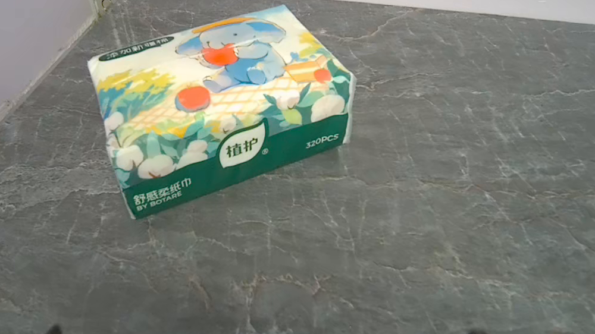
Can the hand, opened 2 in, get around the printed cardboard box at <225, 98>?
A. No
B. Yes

A

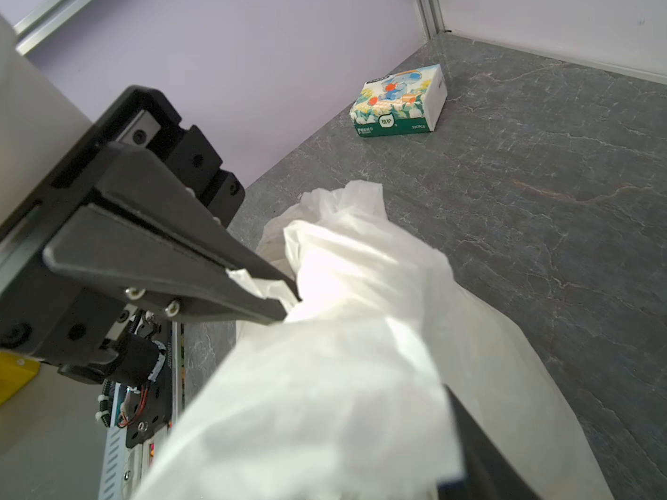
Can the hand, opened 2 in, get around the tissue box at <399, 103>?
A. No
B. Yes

A

